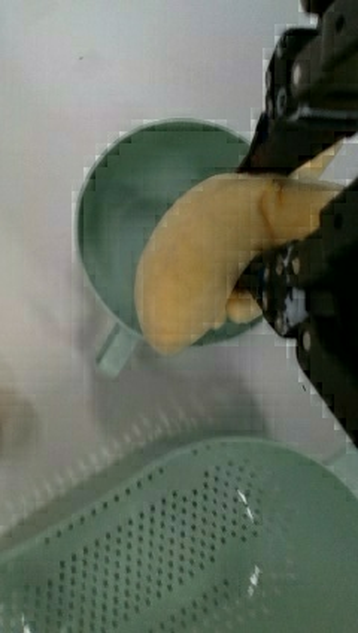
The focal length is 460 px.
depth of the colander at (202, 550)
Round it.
about 31 centimeters

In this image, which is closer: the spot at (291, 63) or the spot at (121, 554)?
the spot at (291, 63)

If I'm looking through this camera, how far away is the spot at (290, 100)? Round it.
about 12 centimeters

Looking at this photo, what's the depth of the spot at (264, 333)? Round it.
about 30 centimeters

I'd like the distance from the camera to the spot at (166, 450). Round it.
about 31 centimeters

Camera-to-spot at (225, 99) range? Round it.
about 30 centimeters

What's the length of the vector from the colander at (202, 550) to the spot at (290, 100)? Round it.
about 28 centimeters

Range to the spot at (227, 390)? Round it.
about 30 centimeters

